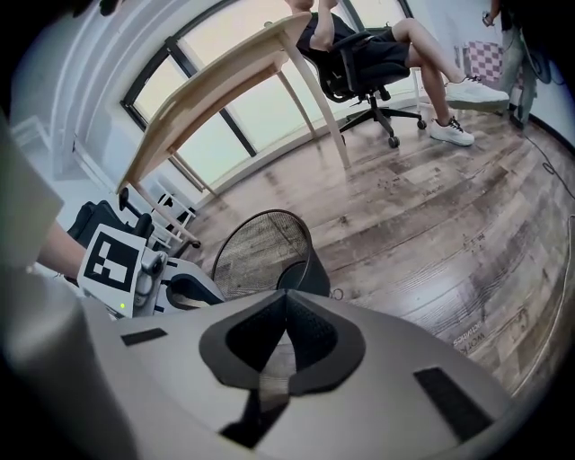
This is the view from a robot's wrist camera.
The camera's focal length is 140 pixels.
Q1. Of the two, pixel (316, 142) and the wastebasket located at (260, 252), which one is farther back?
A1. Pixel (316, 142)

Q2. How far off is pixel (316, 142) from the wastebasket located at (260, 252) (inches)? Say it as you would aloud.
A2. Forty-two inches

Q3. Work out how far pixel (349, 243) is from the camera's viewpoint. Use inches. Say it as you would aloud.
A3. Eighteen inches

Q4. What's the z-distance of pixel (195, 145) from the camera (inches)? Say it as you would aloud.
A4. Fifty-one inches

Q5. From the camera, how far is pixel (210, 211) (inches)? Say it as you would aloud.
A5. Fifty inches

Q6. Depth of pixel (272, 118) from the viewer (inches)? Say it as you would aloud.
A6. Forty-nine inches

